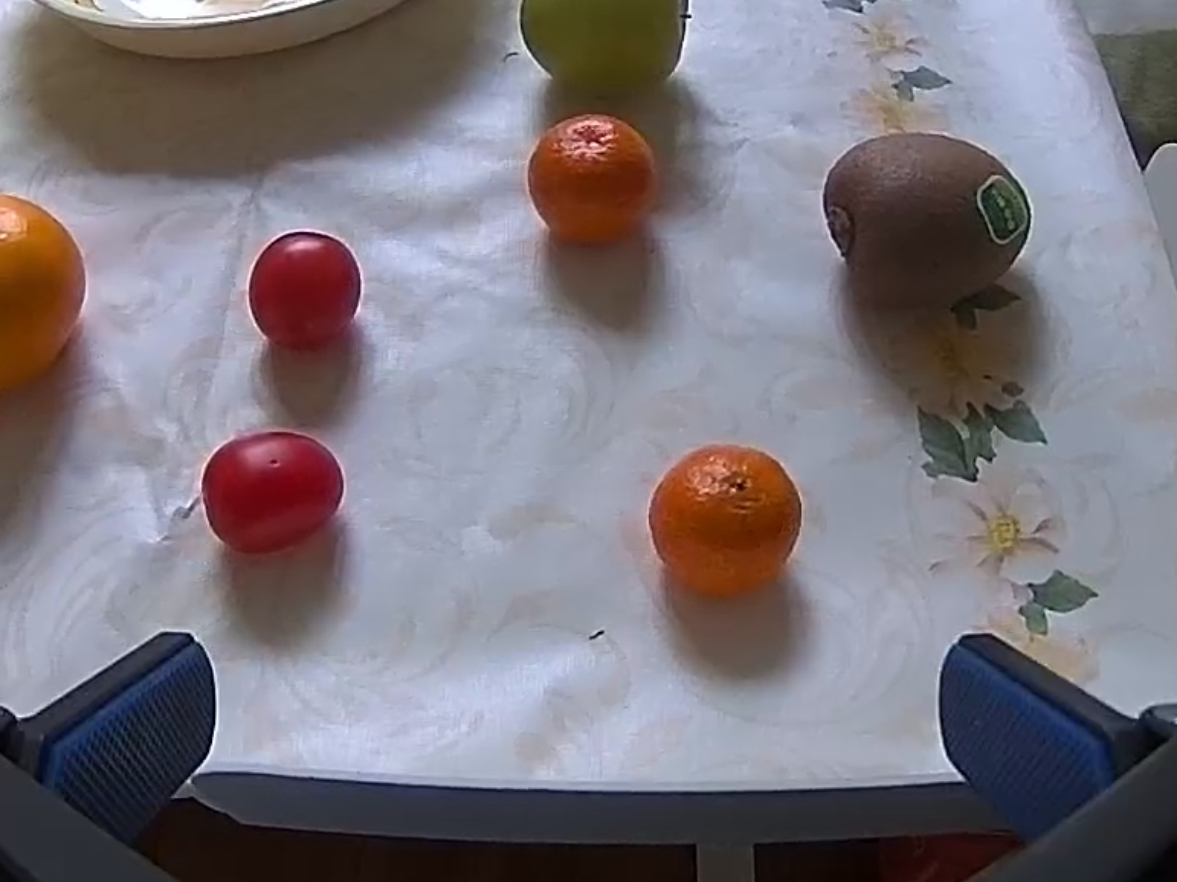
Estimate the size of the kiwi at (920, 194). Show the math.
True size ~ 5.1 cm
Edge pixels: (898, 132), (961, 303)
Size in pixels = sqrt((961 - 898)**2 + (303 - 132)**2) = 182 px
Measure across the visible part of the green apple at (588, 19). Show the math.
True size ~ 5.3 cm
Edge pixels: (519, 27), (689, 9)
Size in pixels = sqrt((689 - 519)**2 + (27 - 9)**2) = 171 px
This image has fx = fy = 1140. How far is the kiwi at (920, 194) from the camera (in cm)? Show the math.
Distance from the camera = focal length * true size / size in pixels = 1140 * 5.1 / 182 = 31.9 cm
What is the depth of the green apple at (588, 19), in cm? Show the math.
Distance from the camera = focal length * true size / size in pixels = 1140 * 5.3 / 171 = 35.3 cm
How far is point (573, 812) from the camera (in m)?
0.24
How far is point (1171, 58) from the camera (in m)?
0.56
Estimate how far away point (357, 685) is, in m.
0.26
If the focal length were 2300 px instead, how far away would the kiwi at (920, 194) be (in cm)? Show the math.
Distance from the camera = focal length * true size / size in pixels = 2300 * 5.1 / 182 = 64.5 cm
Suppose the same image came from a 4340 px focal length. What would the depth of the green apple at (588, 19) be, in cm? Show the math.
Distance from the camera = focal length * true size / size in pixels = 4340 * 5.3 / 171 = 134.5 cm
